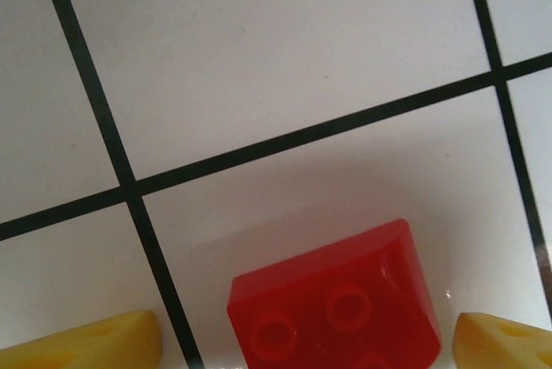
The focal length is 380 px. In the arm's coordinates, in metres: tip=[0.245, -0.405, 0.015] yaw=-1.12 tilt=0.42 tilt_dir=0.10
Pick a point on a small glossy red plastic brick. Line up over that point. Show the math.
Small glossy red plastic brick: pixel (336, 328)
Where the gripper would land: (306, 330)
Gap right in the image ≈ 0.003 m
Gap up in the image ≈ 0.006 m
Image right, in the arm's axes = (cos(yaw), sin(yaw)) = (cos(-1.12), sin(-1.12)) = (0.436, -0.900)
Image up, in the arm's axes = (-sin(yaw), cos(yaw)) = (0.900, 0.436)
Move = gap right · image right + gap up · image up = 0.003 · (0.436, -0.900) + 0.006 · (0.900, 0.436) = (0.007, 0.000) m
Goal = tip + move = (0.245, -0.405) + (0.007, 0.000) = (0.252, -0.405) m
Length of the move = √(0.007² + 0.000²) = 0.007 m
Lined up to begin with (within 0.02 m)? 0.007 < 0.02, so yes
